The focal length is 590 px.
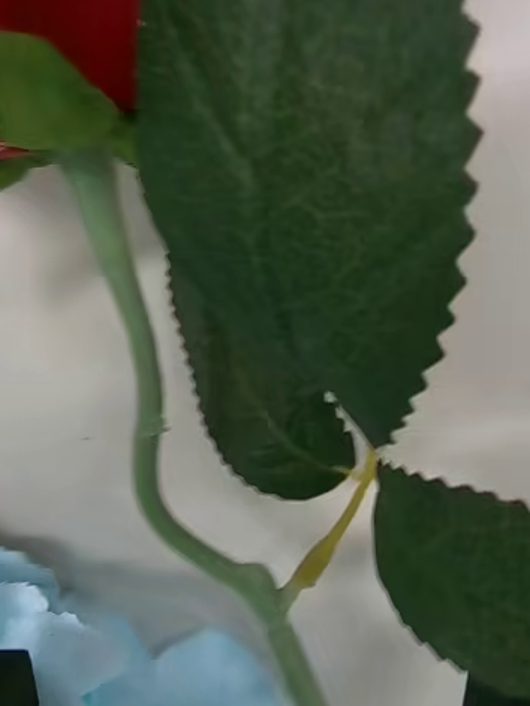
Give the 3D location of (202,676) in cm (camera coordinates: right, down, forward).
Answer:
(-1.4, 7.5, 13.2)

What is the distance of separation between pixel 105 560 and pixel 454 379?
0.089 meters

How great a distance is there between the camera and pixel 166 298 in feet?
0.392

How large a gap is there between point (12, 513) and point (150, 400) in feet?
0.156

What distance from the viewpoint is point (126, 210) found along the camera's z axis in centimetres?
11.7

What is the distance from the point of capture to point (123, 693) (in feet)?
0.412

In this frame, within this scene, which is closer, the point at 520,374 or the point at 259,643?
the point at 520,374

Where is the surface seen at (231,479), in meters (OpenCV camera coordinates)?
(-0.007, 0.027, 0.126)

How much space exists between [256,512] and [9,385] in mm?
62

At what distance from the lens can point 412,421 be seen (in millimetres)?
117

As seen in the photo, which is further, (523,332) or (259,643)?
(259,643)

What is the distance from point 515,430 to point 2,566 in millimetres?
117

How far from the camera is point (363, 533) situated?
0.124 meters

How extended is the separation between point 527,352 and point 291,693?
9.4 centimetres

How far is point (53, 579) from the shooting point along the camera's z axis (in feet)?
0.449

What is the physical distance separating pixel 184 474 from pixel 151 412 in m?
0.016

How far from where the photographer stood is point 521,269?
0.355 ft

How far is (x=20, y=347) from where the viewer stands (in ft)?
0.417

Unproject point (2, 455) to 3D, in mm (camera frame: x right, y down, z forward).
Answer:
(-62, 24, 134)

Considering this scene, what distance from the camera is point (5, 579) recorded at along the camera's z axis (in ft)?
0.434

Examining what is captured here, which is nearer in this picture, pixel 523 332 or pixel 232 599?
pixel 523 332
